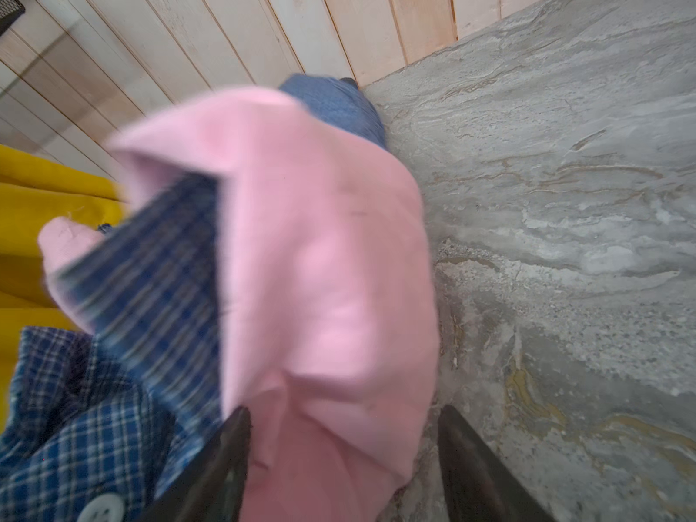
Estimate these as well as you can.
How far away from the viewer does the spot at pixel (229,492) sit?
(A) 5.4 in (B) 2.8 in (C) 1.5 in (D) 10.5 in
(B)
the depth at the spot at pixel (13,394)?
(A) 8.3 in (B) 5.0 in
(B)
How far is the spot at pixel (610,325) from me, looking through this camera?
(A) 3.1 in (B) 5.9 in
(B)
The spot at pixel (447,88) from the spot at pixel (610,325), distance?
(A) 5.9 in (B) 10.2 in (C) 17.6 in
(B)
Depth of the spot at pixel (341,60) minus depth of the spot at pixel (477,202)?
(A) 11.0 in (B) 6.9 in
(B)
Determine whether the spot at pixel (447,88) is positioned at a distance of less than 5 in from the camera.
(A) No (B) Yes
(A)
Depth reading at the spot at pixel (494,76)?
(A) 7.5 in (B) 16.8 in (C) 11.2 in
(C)
